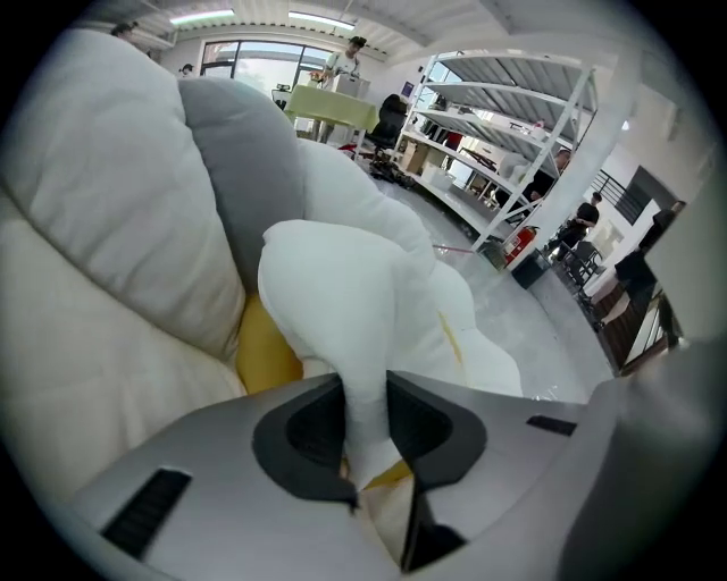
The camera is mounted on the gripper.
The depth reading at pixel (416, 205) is 156.2 cm.
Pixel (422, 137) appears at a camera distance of 163.0 cm.
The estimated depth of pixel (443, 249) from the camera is 108.8 cm.
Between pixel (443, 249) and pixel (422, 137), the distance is 168.5 cm.
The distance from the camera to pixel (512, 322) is 82.7 cm.
